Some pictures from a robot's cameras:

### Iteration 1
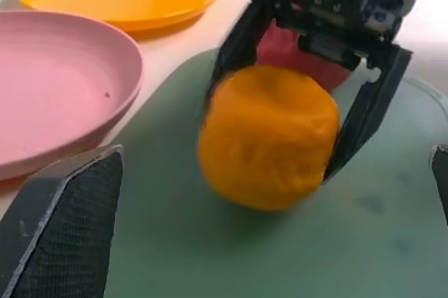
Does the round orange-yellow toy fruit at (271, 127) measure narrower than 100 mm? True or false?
true


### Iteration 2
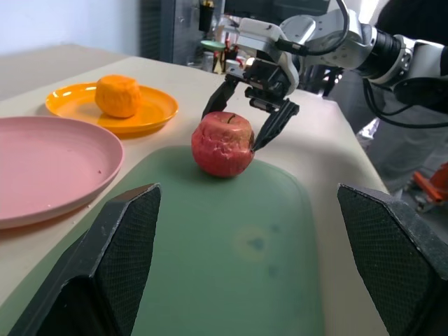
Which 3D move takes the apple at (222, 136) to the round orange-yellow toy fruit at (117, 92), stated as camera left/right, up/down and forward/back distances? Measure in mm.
left 152 / up 75 / forward 97

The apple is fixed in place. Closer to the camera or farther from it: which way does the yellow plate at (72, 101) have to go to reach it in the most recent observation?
closer

